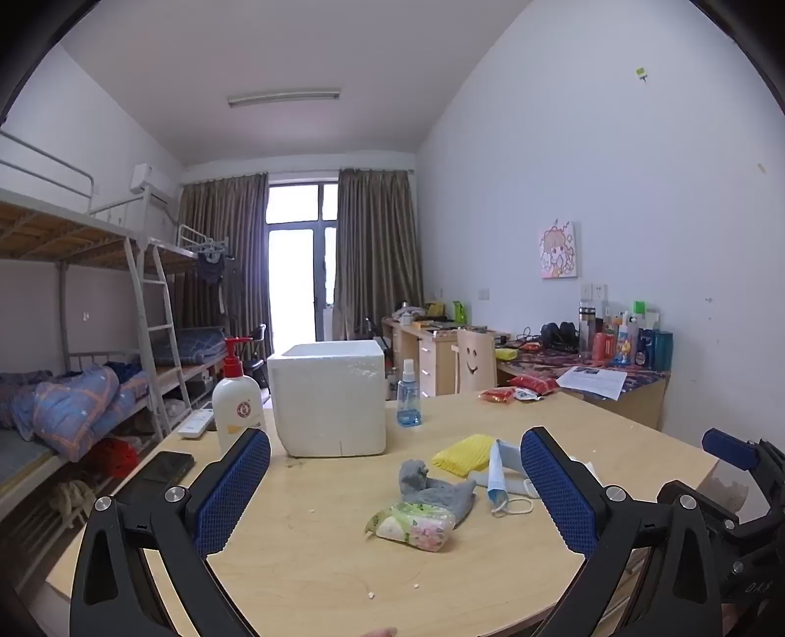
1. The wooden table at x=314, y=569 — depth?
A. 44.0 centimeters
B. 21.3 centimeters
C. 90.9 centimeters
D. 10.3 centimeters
B
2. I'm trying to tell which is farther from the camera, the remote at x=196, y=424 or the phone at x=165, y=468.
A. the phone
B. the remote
B
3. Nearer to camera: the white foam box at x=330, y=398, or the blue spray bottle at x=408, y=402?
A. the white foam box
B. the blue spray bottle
A
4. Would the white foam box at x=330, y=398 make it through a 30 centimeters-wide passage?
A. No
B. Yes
B
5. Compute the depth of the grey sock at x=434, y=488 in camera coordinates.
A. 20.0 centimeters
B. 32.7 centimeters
B
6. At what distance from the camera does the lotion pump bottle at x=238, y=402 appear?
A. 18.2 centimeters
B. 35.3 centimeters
B
